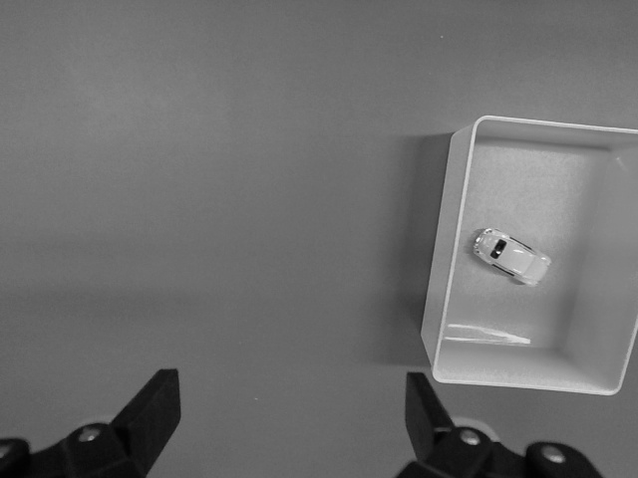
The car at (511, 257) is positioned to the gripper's right.
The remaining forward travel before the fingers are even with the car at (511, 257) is 13.7 in.
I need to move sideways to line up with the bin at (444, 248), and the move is 6.7 in to the right.
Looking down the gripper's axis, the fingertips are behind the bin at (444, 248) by 13.1 in.
